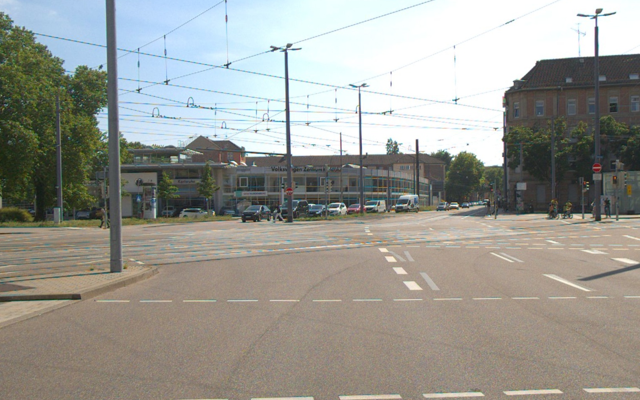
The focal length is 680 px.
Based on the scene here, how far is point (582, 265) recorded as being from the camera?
690 inches

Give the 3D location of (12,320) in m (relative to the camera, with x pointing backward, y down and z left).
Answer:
(-9.15, 1.53, 4.08)

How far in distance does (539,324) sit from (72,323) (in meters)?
6.19

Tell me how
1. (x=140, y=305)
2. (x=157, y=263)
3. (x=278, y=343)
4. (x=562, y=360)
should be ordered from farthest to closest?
(x=157, y=263), (x=140, y=305), (x=278, y=343), (x=562, y=360)

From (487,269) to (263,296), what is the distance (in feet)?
23.4

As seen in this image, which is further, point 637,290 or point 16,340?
point 637,290

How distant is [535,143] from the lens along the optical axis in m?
78.0

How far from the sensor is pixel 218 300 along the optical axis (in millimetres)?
11228

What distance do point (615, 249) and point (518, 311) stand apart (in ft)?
45.8

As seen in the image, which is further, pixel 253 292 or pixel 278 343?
pixel 253 292

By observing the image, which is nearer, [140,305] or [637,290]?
[140,305]

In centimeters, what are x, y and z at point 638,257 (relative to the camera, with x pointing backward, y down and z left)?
(-1978, 162, -944)

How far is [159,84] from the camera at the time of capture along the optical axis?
2328 cm

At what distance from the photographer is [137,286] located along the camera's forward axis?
13070mm

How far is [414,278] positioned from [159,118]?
1919 cm

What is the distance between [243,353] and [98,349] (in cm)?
154

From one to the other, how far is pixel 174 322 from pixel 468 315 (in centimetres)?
413

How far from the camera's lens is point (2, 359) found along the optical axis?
6888mm

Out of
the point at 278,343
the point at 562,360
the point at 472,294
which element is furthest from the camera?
the point at 472,294

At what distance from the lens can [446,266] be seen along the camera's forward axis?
1722cm

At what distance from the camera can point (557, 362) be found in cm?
663

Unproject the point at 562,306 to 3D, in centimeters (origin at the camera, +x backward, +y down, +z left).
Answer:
(-1054, 159, -382)

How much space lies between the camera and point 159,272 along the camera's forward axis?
15.4m
